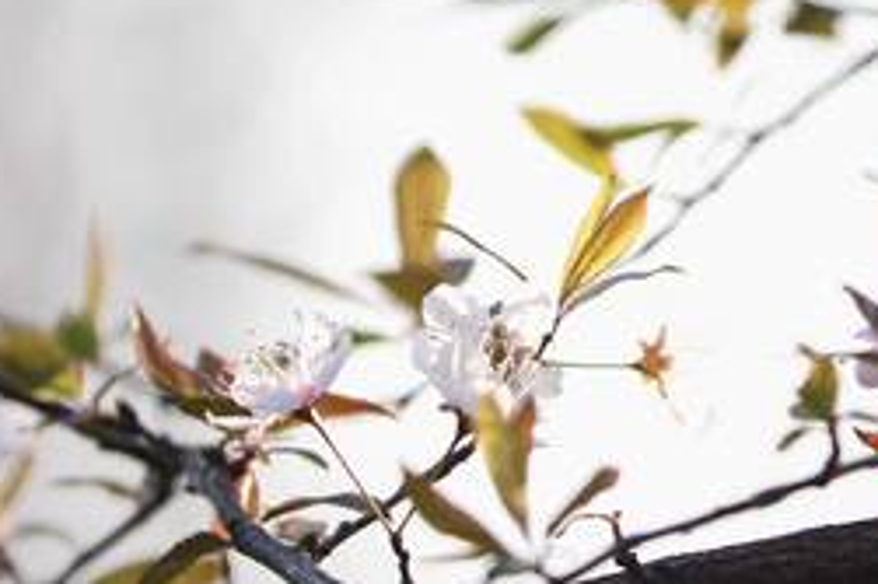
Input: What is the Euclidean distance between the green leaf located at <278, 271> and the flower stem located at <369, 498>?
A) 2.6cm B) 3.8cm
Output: B)
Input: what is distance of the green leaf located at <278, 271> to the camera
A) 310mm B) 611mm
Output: B)
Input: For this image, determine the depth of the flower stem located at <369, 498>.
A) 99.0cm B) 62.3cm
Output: B)
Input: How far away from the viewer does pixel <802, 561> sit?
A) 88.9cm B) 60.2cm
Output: B)
